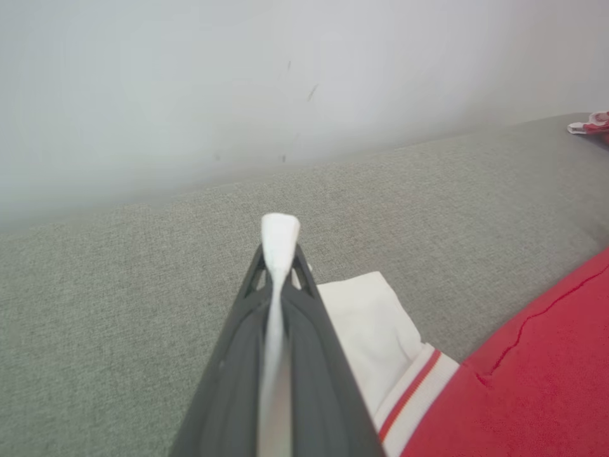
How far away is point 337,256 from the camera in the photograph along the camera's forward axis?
209mm

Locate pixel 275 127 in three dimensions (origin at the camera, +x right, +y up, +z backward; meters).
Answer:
(-0.036, 0.127, -0.389)

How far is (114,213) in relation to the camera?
220 millimetres

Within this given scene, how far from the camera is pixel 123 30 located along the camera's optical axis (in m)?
0.25

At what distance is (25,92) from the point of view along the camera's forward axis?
0.792 feet

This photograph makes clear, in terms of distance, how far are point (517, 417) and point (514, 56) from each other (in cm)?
53.5

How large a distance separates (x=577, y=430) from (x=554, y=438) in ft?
0.05

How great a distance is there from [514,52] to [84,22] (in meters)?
0.56

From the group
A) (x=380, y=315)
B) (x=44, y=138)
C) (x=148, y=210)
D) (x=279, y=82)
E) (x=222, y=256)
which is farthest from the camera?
(x=279, y=82)

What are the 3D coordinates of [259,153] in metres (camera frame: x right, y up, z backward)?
(-0.060, 0.098, -0.405)

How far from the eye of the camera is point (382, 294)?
0.620 ft

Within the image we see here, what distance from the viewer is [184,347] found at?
0.15 meters

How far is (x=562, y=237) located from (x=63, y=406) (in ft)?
1.13

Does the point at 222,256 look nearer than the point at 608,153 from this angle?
Yes

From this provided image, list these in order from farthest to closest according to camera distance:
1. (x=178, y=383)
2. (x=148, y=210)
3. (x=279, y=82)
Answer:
(x=279, y=82), (x=148, y=210), (x=178, y=383)

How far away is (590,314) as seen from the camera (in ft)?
0.64

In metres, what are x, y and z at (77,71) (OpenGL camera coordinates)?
(-0.199, 0.139, -0.251)

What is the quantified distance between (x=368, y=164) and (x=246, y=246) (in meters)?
0.15

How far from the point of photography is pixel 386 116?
46.3 centimetres

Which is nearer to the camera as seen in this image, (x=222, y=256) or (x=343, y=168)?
(x=222, y=256)

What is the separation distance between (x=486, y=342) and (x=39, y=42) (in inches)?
15.08

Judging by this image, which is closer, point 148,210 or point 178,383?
point 178,383

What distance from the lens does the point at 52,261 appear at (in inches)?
7.09
